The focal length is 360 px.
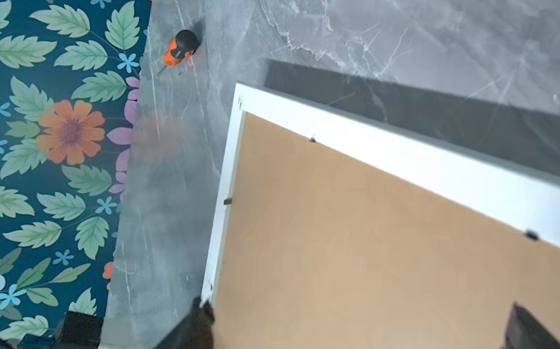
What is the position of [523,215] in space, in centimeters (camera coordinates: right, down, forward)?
(8.8, 1.4, 11.7)

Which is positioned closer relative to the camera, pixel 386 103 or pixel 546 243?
pixel 546 243

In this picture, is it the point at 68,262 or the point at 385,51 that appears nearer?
the point at 385,51

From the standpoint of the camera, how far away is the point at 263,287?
10.80 inches

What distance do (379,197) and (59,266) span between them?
74.4 cm

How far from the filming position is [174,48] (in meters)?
0.425

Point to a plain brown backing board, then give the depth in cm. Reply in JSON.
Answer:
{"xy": [346, 245], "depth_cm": 20.2}

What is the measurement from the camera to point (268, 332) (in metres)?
0.269

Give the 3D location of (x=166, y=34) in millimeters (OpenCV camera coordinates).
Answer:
(-157, -193, 536)

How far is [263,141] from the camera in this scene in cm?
27.4

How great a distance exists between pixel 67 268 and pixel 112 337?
0.526m

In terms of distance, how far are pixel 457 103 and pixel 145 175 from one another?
50.9 centimetres

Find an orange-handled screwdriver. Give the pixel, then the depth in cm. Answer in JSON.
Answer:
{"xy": [181, 46], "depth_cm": 41.9}

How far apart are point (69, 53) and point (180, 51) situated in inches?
12.86

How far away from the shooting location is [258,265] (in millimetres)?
280

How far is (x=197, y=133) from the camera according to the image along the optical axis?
1.411ft

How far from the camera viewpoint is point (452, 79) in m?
0.160

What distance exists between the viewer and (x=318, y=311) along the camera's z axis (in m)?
0.223
